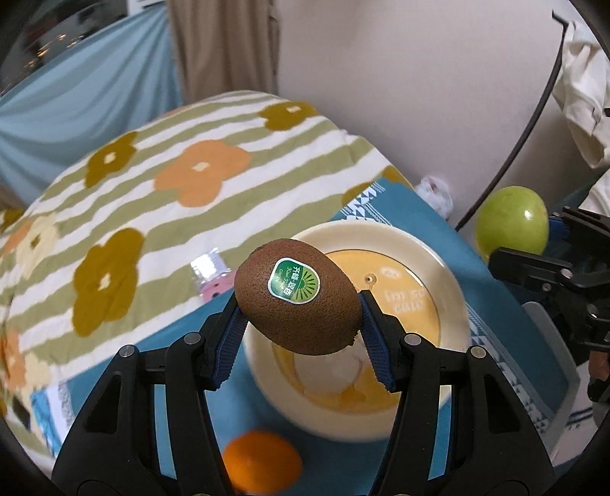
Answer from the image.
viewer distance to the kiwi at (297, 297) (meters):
0.09
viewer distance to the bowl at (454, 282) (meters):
0.19
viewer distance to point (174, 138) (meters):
0.69
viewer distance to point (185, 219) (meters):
0.51
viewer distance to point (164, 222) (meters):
0.49
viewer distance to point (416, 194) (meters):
0.30
